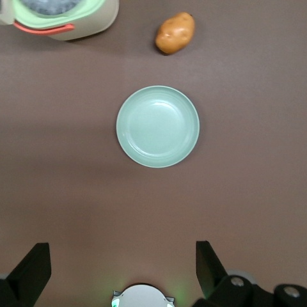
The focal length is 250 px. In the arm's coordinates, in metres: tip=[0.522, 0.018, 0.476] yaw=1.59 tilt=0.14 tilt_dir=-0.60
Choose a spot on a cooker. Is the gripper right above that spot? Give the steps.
Cooker: pixel (59, 19)
Going straight down, the gripper lands at: (152, 130)
Error right in the picture ≈ -0.157 m
Error up in the picture ≈ 0.223 m
Picture right, in the arm's axes = (cos(yaw), sin(yaw)) = (cos(1.59), sin(1.59)) = (-0.019, 1.000)
Picture up, in the arm's axes = (-sin(yaw), cos(yaw)) = (-1.000, -0.019)
Move = error right × picture right + error up × picture up = -0.157 × (-0.019, 1.000) + 0.223 × (-1.000, -0.019) = (-0.220, -0.161) m
Goal = tip + move = (0.522, 0.018) + (-0.220, -0.161) = (0.302, -0.143) m
Length of the move = √((-0.220)² + (-0.161)²) = 0.273 m
Lined up (within 0.02 m)? 0.273 ≥ 0.02, so no
